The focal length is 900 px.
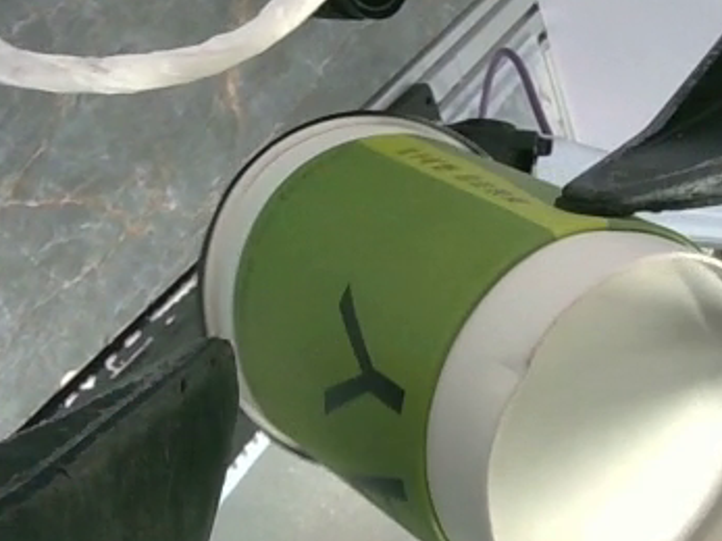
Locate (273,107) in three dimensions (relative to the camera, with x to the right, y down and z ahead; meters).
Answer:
(-0.054, -0.106, 0.591)

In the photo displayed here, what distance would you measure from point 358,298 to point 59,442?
0.057m

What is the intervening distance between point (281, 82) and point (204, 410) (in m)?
0.481

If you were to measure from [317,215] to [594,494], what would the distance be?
0.067 metres

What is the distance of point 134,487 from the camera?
112 millimetres

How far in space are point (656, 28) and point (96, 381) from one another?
1.865 ft

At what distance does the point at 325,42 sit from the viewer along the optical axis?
2.041 ft

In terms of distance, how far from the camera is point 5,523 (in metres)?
0.086

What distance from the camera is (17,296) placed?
0.471 meters

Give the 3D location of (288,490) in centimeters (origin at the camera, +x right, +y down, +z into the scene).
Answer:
(-4.6, 14.7, 62.9)

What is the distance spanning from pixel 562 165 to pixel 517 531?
0.433 meters

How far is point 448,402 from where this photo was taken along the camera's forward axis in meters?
0.128

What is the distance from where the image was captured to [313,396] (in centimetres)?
15.4

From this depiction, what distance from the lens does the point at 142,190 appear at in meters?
0.520

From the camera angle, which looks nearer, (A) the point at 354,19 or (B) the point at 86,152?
(B) the point at 86,152

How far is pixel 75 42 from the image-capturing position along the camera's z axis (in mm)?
480

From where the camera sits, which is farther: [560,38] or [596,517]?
[560,38]

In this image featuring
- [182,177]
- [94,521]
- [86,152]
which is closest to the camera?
[94,521]

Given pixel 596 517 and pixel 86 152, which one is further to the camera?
pixel 86 152

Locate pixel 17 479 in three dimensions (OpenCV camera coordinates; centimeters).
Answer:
(-3.2, 1.9, 9.1)

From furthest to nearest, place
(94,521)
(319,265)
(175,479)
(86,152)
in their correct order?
(86,152) → (319,265) → (175,479) → (94,521)

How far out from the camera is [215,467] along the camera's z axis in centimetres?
14.3

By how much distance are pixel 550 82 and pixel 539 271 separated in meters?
0.789
